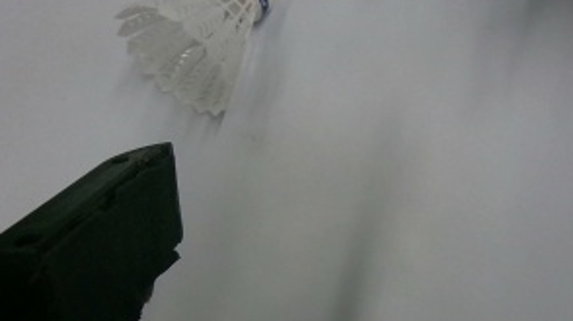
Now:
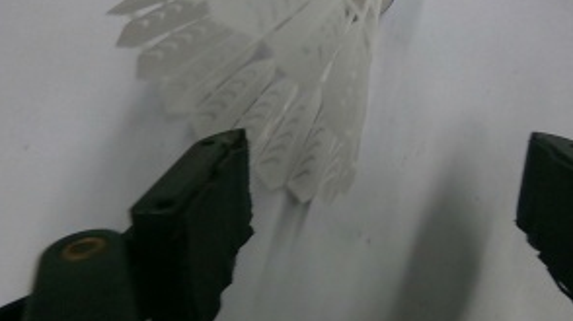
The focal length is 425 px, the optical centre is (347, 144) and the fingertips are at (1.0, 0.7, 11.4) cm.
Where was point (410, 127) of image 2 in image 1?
[277, 78]
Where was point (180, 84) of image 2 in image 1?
[150, 58]
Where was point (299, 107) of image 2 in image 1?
[215, 71]
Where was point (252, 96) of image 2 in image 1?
[189, 65]
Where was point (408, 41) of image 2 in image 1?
[278, 34]
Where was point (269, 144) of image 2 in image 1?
[200, 91]
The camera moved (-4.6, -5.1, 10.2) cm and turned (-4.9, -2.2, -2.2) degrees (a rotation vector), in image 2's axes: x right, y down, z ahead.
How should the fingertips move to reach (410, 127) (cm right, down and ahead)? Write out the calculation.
Match in image 1: (277, 78)
Lens distortion: small
Without the rotation = (277, 78) rotated by (4.9, 2.2, 2.2) degrees = (296, 38)
Disparity in x = 296 - 410 = -114 px
Pixels from centre = 296 - 347 = -51 px
Depth = (focal length * move right - pixels from centre * move ahead) / disparity = (425 * (-4.6) - (-51) * 10.2) / (-114) = (-1955 - (-520.2)) / (-114) = -1434.8 / (-114) = 12.6 cm
Right of the camera = (x - centre x) * depth / focal length = (410 - 347) * 12.6 / 425 = 1.9 cm
Down from the camera = (y - centre y) * depth / focal length = (127 - 144) * 12.6 / 425 = -0.5 cm
Offset = (right, down, depth) - fingertips = (1.9, -0.5, 12.6) - (1.0, 0.7, 11.4) = (0.9, -1.2, 1.2) cm
Between the fingers? maybe
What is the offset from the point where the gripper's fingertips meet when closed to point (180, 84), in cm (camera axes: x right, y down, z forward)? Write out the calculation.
Match in image 1: (150, 58)
Lens distortion: small
Without the rotation = (150, 58) rotated by (4.9, 2.2, 2.2) degrees = (170, 14)
Disparity in y = 14 - 84 = -70 px
Pixels from centre = 14 - 144 = -130 px
Depth = (focal length * move down - pixels from centre * move ahead) / disparity = (425 * (-5.1) - (-130) * 10.2) / (-70) = (-2167.5 - (-1326)) / (-70) = -841.5 / (-70) = 12.0 cm
Right of the camera = (x - centre x) * depth / focal length = (180 - 347) * 12.0 / 425 = -4.7 cm
Down from the camera = (y - centre y) * depth / focal length = (84 - 144) * 12.0 / 425 = -1.7 cm
Offset = (right, down, depth) - fingertips = (-4.7, -1.7, 12.0) - (1.0, 0.7, 11.4) = (-5.7, -2.4, 0.6) cm
Between the fingers? no
